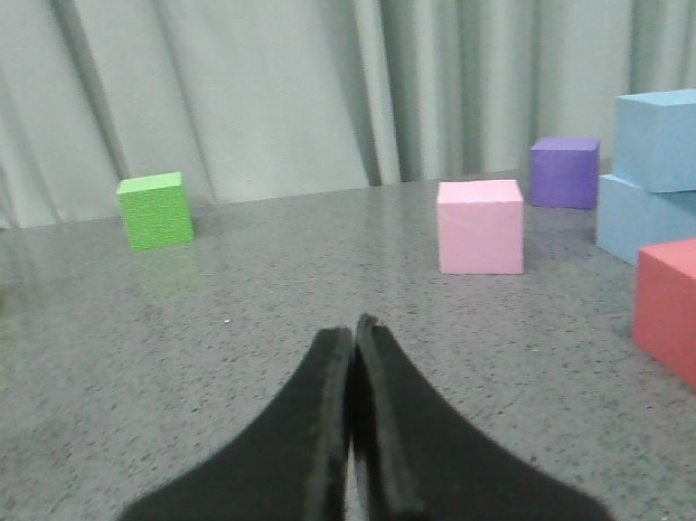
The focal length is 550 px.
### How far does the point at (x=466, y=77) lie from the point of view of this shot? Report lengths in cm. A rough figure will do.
around 71 cm

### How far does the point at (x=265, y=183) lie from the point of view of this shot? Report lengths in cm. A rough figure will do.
around 69 cm

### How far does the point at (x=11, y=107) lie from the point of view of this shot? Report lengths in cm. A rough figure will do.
around 62 cm

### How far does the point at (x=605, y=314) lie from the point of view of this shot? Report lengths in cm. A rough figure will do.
around 36 cm

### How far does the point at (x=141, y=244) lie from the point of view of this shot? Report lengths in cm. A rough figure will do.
around 55 cm

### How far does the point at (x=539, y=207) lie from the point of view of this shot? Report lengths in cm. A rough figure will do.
around 56 cm

